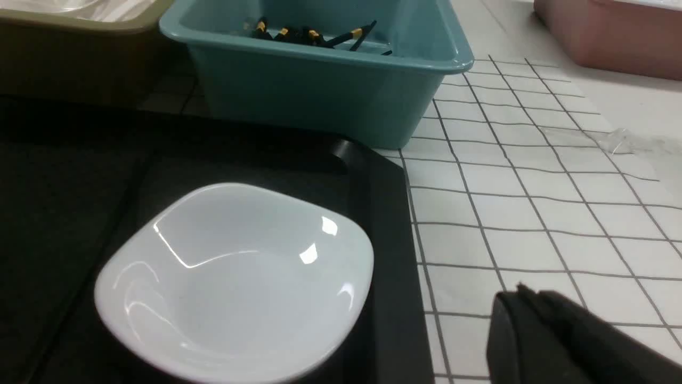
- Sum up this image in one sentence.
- A wrist camera view of a tabletop with a shiny dish on a tray, some plastic bins behind it, and a hand-drawn-looking grid to the right.
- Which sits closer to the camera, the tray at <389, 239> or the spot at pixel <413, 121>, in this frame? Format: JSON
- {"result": "tray at <389, 239>"}
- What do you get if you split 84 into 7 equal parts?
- Each part is 12.
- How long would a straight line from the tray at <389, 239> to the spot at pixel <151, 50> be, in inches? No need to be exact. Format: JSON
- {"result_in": 11}
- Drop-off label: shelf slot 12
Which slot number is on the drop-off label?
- Slot 12
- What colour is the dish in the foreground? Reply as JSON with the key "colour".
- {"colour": "white"}
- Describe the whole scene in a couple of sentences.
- A glossy, rounded dish sits on a dark tray at the left, with several plastic bins along the back, one of them holding some dark items with yellow markings. To the right is a light surface with a grid of dark lines, and a dark gripper part pokes in at the bottom right.
